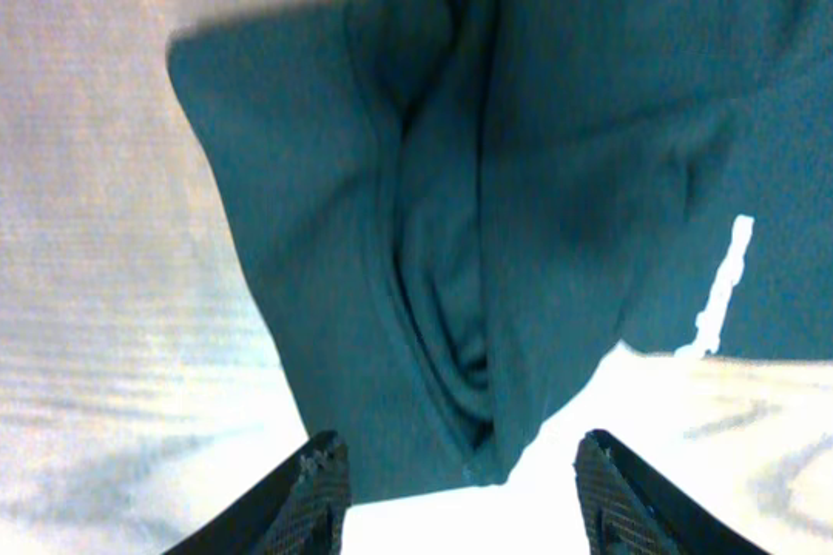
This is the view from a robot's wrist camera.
**Question:** If I wanted my jaws lined up with the garment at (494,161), how far would I slide sideways? Tell me briefly.
**Answer:** Close to 0.011 metres right.

**Question:** Please estimate how far the garment lies ahead of the gripper tips along its pointing axis. Tell me briefly.
**Answer:** 0.109 metres from the fingertips.

